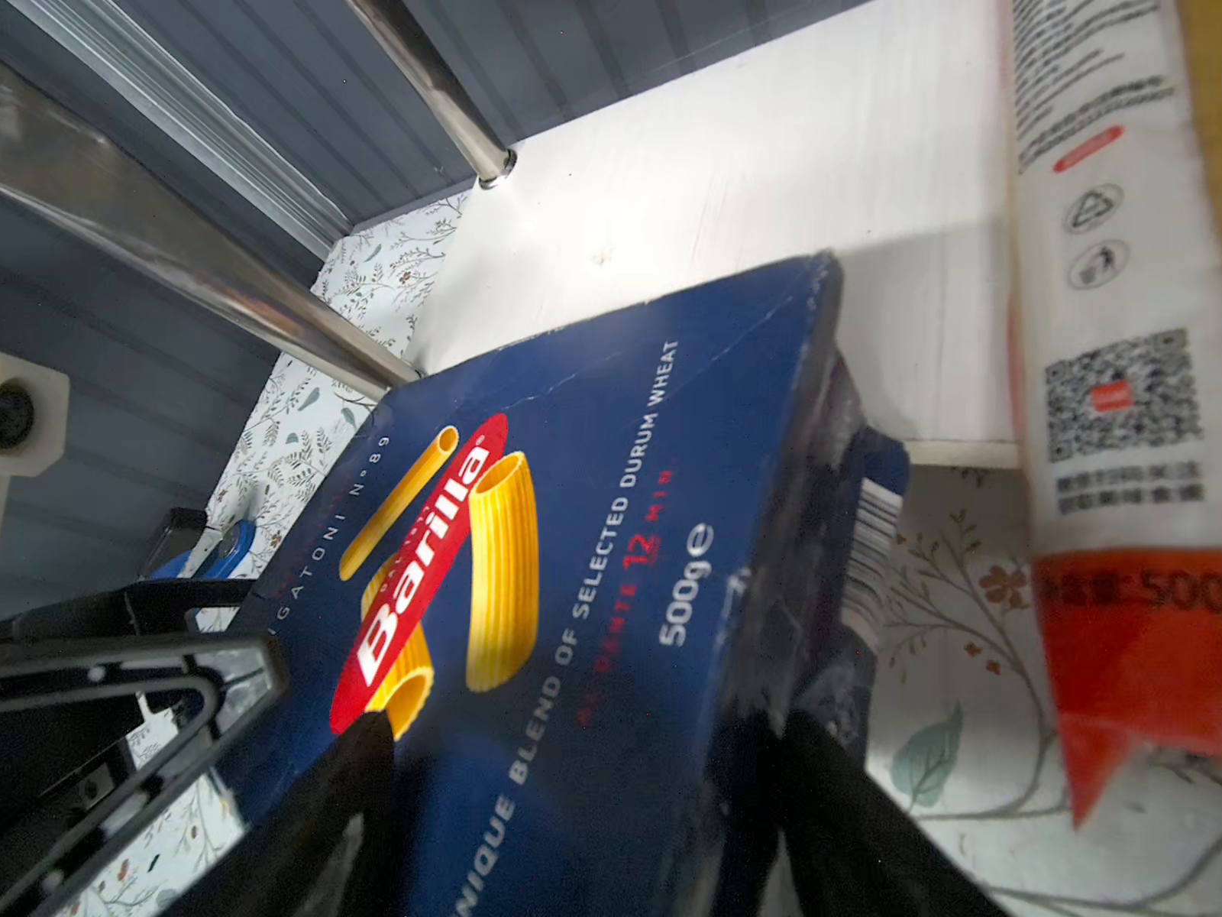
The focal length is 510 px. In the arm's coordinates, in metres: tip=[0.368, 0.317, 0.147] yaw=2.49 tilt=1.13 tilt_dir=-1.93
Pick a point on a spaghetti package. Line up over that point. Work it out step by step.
Spaghetti package: at (557, 575)
Going straight down, the gripper lands at: (578, 741)
Offset right in the image ≈ 0.004 m
Offset up in the image ≈ 0.024 m
Image right, in the arm's axes = (cos(yaw), sin(yaw)) = (cos(2.49), sin(2.49)) = (-0.795, 0.606)
Image up, in the arm's axes = (-sin(yaw), cos(yaw)) = (-0.606, -0.795)
Move = offset right × image right + offset up × image up = 0.004 × (-0.795, 0.606) + 0.024 × (-0.606, -0.795) = (-0.018, -0.017) m
Target = tip + move = (0.368, 0.317) + (-0.018, -0.017) = (0.350, 0.300) m
Distance to move = √((-0.018)² + (-0.017)²) = 0.025 m
Lined up already (within 0.02 m)? 0.025 ≥ 0.02, so no
